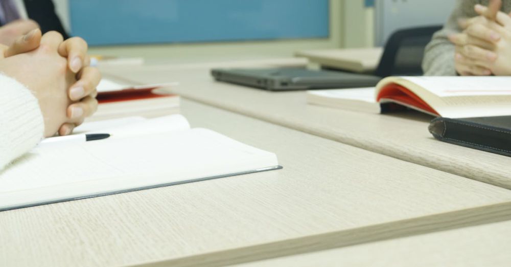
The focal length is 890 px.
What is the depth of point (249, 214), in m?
0.725
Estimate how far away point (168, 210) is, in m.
0.736
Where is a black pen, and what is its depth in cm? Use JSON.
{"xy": [75, 138], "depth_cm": 92.1}
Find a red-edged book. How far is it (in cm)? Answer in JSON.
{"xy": [135, 99], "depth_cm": 108.5}
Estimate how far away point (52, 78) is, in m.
0.954
